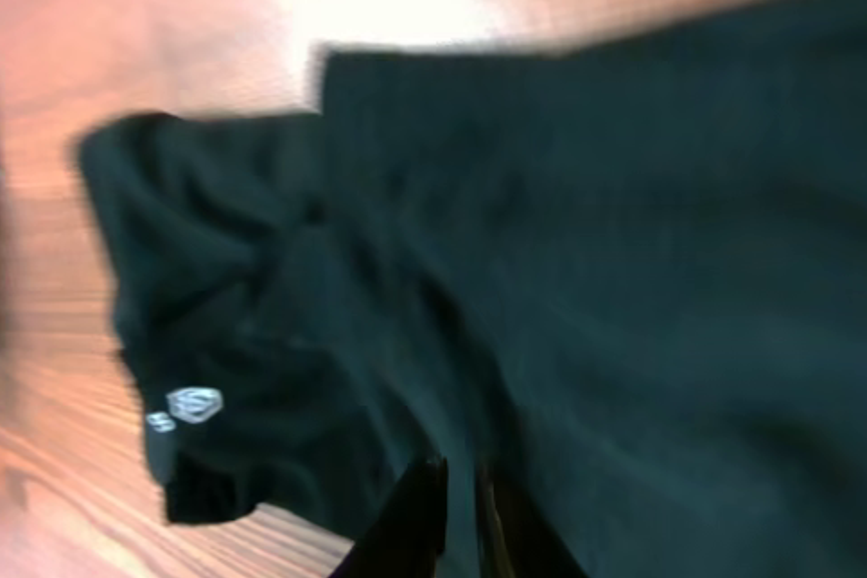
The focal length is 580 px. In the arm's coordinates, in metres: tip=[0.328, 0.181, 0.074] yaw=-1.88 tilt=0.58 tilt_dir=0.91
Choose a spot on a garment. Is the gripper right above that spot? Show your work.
Garment: at (634, 268)
Spot straight below the gripper: (615, 333)
Error right in the picture ≈ 0.003 m
Error up in the picture ≈ 0.019 m
Picture right, in the arm's axes = (cos(yaw), sin(yaw)) = (cos(-1.88), sin(-1.88)) = (-0.304, -0.953)
Picture up, in the arm's axes = (-sin(yaw), cos(yaw)) = (0.953, -0.304)
Move = error right * picture right + error up * picture up = 0.003 * (-0.304, -0.953) + 0.019 * (0.953, -0.304) = (0.017, -0.009) m
Target = tip + move = (0.328, 0.181) + (0.017, -0.009) = (0.345, 0.172) m
Distance to move = sqrt(0.017^2 + (-0.009)^2) = 0.019 m
Lined up (within 0.02 m)? 0.019 < 0.02, so yes
